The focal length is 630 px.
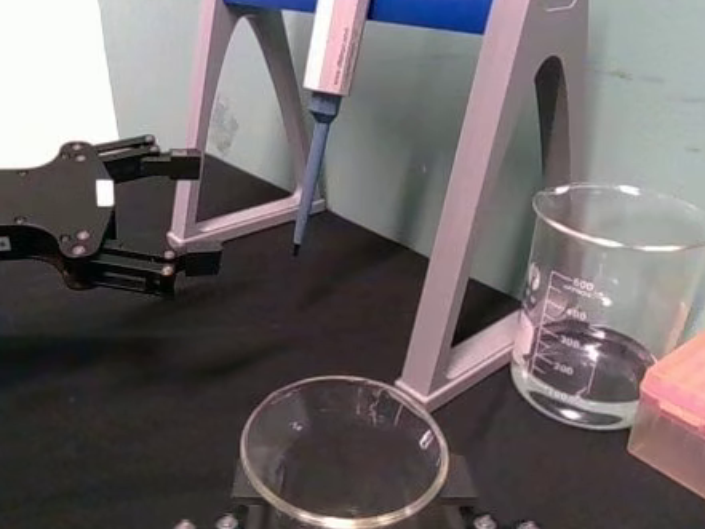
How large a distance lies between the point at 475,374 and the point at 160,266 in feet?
0.66

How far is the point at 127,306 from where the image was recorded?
466 mm

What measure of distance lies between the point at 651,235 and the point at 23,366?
1.287ft

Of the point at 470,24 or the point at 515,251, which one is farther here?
the point at 515,251

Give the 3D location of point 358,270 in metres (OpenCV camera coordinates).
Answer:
(0.005, 0.006, 0.532)

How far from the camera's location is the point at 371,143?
1.896ft

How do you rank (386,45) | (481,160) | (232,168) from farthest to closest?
(232,168), (386,45), (481,160)

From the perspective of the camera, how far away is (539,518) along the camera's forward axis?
0.996 feet

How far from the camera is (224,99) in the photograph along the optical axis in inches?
29.55

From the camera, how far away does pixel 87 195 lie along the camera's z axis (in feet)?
1.04

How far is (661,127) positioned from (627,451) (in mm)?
190

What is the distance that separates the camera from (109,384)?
381 mm

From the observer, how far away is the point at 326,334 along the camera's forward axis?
0.44 m

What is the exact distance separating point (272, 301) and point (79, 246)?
0.657ft

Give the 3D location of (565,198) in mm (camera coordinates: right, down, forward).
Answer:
(127, -39, 384)

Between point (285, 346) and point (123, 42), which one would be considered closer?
point (285, 346)

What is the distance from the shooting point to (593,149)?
0.42 meters

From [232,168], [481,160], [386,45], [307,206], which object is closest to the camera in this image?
[481,160]

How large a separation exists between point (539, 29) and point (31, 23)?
0.86m

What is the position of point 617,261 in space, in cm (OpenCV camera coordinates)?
(12.9, -0.1, 31.3)

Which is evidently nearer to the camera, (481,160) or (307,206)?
(481,160)

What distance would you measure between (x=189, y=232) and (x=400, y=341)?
0.734 feet

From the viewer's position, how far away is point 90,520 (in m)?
0.29
